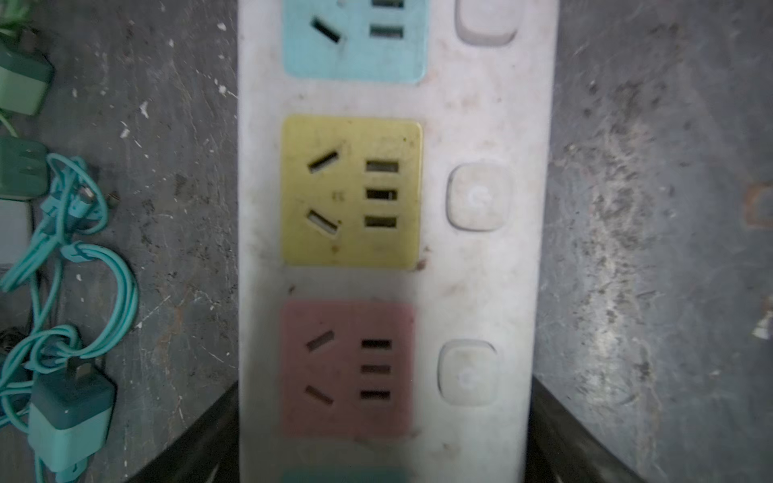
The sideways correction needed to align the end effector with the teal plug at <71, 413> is 19.3 cm to the left.
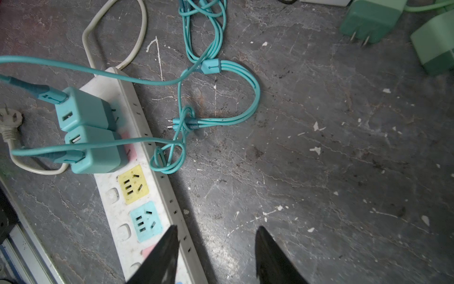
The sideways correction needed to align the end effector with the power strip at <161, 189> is 6.3 cm to the left.
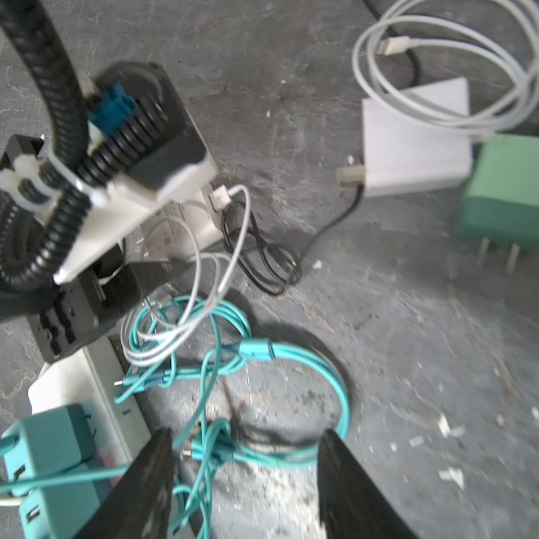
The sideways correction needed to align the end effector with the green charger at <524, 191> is 13.3 cm to the right.
